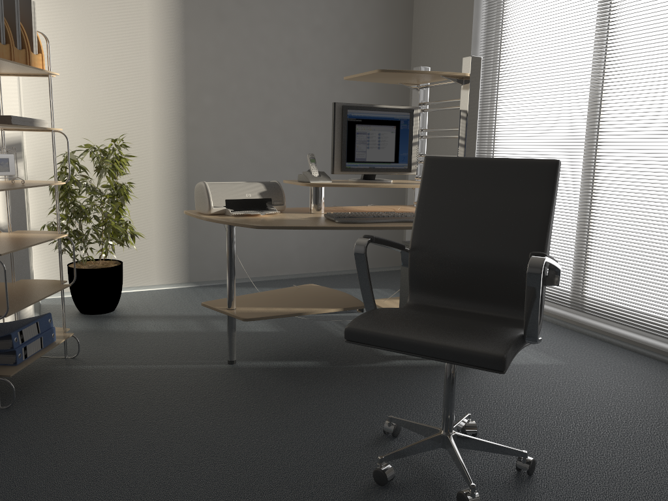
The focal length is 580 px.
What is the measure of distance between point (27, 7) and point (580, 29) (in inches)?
119

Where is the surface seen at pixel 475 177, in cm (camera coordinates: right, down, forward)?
(51, -26, 208)

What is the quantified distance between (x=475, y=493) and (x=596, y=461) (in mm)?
591

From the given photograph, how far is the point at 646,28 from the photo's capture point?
3250mm

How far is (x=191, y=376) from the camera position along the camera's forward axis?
8.88 feet

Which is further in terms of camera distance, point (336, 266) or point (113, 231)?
point (336, 266)

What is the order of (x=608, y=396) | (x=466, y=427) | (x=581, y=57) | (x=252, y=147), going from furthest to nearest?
1. (x=252, y=147)
2. (x=581, y=57)
3. (x=608, y=396)
4. (x=466, y=427)

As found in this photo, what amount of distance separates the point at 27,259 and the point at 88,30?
1671 mm

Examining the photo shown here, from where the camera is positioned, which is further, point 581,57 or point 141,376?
point 581,57

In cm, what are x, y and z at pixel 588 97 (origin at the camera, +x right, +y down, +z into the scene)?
(158, -95, 360)

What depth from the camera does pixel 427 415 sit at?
236cm

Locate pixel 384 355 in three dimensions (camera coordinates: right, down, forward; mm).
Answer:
(266, 554, 3044)

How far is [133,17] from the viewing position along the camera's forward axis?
3.99 meters

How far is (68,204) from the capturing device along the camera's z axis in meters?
3.52

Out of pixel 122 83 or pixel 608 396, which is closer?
pixel 608 396

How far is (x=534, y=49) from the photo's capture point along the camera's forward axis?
4.00 m

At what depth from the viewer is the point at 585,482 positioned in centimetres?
191

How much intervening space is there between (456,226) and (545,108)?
6.96 ft

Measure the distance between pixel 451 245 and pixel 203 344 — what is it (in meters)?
1.66

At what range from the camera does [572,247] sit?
366 cm

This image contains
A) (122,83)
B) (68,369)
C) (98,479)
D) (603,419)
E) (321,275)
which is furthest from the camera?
(321,275)

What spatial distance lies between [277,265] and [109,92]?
5.92 ft

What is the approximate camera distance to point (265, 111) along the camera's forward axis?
4512mm
